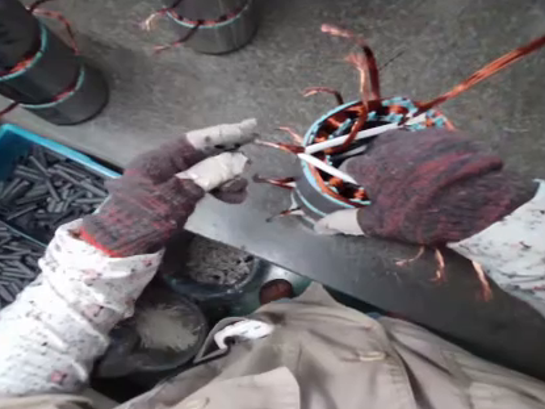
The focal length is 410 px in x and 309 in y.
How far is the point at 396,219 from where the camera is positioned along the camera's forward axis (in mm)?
273

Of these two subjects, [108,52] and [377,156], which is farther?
[108,52]

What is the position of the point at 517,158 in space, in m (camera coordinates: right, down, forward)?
(0.314, -0.077, 0.556)

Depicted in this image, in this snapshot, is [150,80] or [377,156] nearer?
[377,156]

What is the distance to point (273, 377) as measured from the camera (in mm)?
235

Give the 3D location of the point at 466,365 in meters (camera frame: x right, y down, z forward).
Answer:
(0.132, 0.146, 0.276)

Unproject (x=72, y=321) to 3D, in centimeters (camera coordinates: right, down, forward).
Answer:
(-14.0, 10.8, 27.2)

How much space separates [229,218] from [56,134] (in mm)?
300

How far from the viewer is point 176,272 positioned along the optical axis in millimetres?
1104

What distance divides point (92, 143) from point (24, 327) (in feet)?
1.317

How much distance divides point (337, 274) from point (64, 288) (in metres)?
0.343

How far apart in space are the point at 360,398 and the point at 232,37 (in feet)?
1.874

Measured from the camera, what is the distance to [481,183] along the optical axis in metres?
0.259

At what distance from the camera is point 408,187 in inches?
10.39

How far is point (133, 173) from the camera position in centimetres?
27.9

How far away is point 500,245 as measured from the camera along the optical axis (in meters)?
0.246

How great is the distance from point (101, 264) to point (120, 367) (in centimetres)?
90.1

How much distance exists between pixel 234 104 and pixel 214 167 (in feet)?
1.068

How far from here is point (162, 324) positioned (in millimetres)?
1094

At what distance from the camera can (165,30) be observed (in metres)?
0.618
